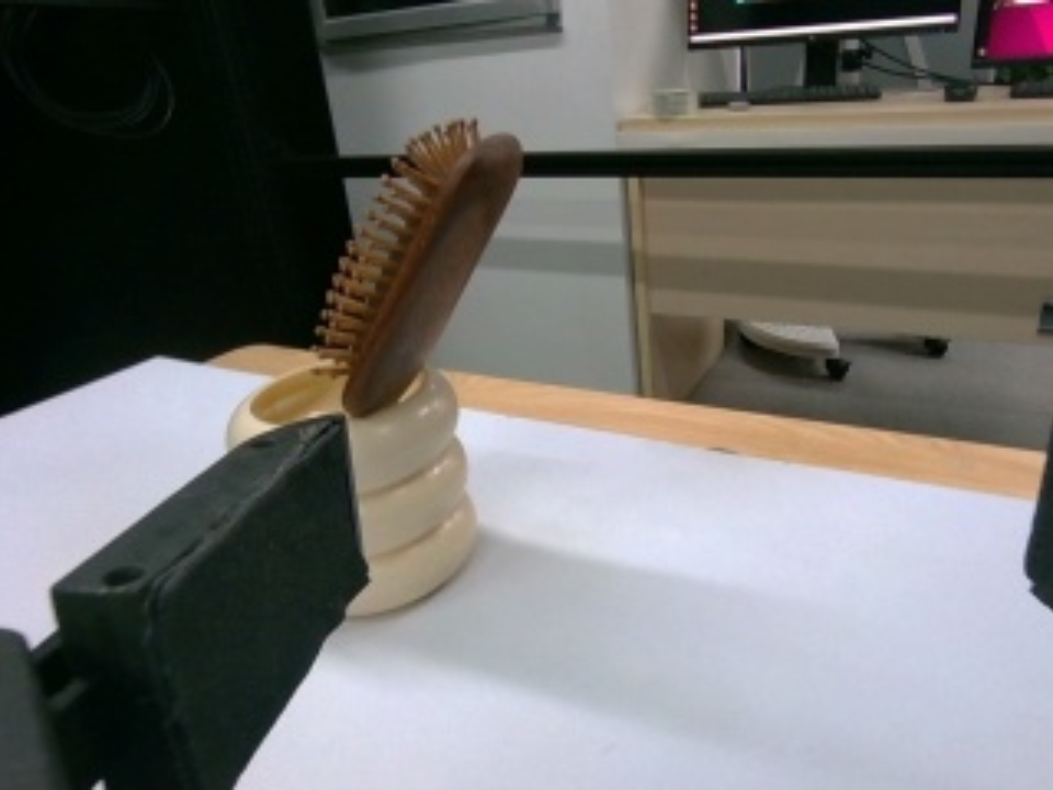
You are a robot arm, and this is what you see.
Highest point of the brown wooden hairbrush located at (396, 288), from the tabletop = 20.3 cm
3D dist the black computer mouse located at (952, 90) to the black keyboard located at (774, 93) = 38.3 cm
